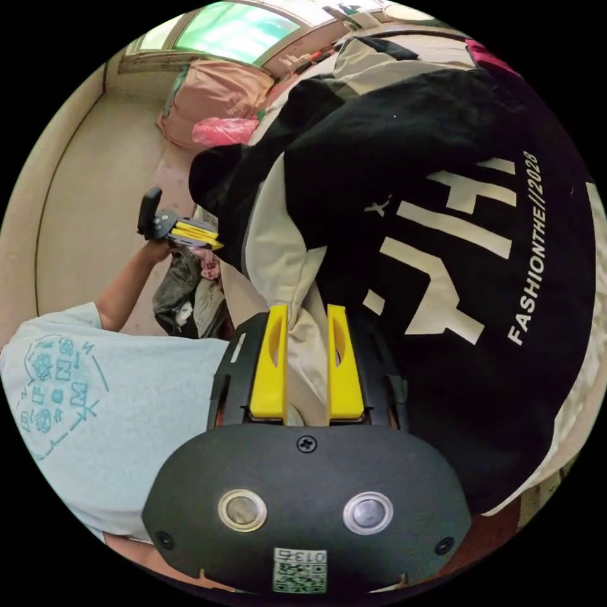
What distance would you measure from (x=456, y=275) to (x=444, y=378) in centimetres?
8.3

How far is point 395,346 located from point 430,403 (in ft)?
0.196

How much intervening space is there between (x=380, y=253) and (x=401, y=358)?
0.097 meters

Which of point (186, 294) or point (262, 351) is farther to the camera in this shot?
point (186, 294)

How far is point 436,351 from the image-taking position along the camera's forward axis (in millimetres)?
117

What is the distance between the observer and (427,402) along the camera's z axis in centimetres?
11.6

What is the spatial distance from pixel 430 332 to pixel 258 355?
13.1cm

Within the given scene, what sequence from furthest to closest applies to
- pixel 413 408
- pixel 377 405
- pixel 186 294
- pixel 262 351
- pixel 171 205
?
pixel 171 205
pixel 186 294
pixel 413 408
pixel 262 351
pixel 377 405

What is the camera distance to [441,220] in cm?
11.8

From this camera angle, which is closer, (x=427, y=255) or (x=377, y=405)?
(x=377, y=405)

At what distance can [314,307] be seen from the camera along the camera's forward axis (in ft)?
0.670

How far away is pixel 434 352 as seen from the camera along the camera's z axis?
0.388 feet

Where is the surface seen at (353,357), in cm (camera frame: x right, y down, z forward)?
(2.3, 2.3, 8.0)

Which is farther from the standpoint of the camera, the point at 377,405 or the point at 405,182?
the point at 405,182

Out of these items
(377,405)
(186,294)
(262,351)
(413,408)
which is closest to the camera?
(377,405)

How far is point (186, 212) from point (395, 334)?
8.075 ft

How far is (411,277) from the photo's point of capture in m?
0.136

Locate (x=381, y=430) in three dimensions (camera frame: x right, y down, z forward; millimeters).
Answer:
(25, 40, 46)

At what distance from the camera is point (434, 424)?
4.24 inches

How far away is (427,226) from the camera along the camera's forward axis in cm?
12.6

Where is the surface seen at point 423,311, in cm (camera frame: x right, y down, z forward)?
(9.9, 0.3, 12.8)

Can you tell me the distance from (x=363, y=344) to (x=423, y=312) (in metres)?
0.082

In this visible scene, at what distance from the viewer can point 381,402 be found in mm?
61
